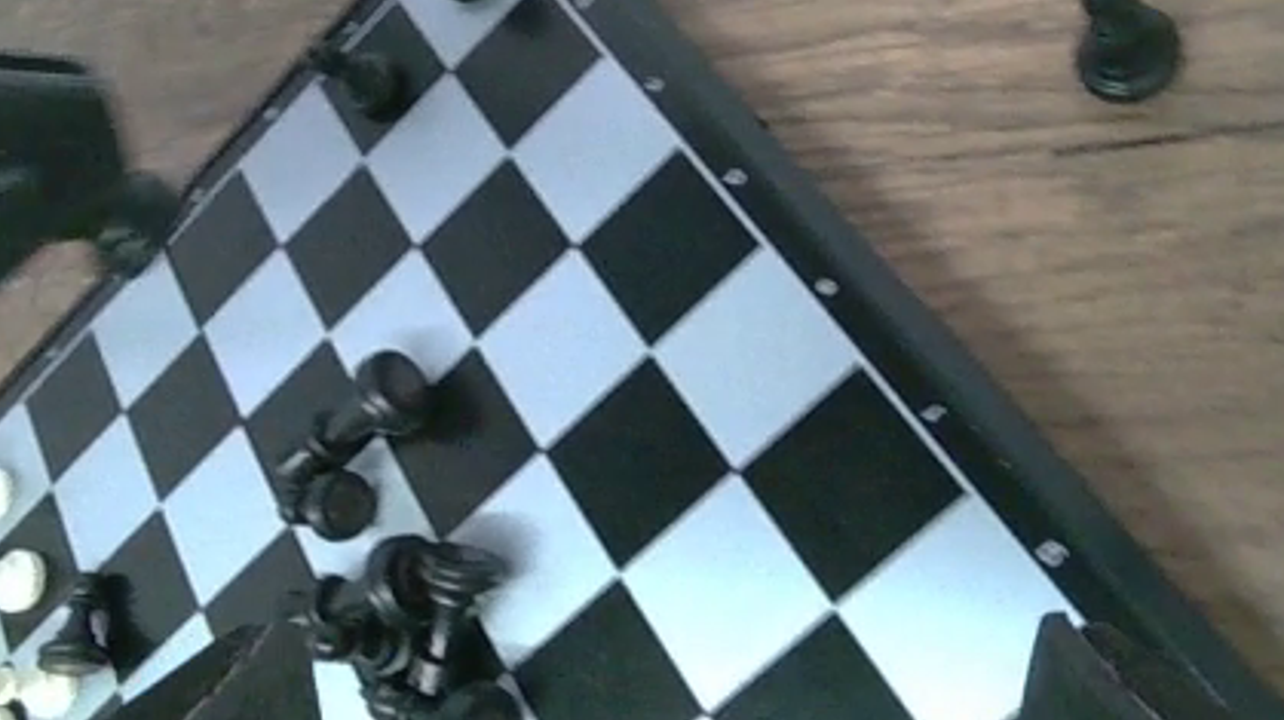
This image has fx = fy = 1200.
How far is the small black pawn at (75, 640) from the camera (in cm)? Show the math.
Physical size ≈ 2.2 cm
Edges: (75, 583), (75, 675)
Size in pixels = 675 - 583 = 92 px
Depth = focal length × physical size / size in pixels = 1200 × 2.2 / 92 = 28.7 cm
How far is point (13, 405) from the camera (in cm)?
34.3
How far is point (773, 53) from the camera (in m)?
0.27
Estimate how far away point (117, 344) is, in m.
0.33
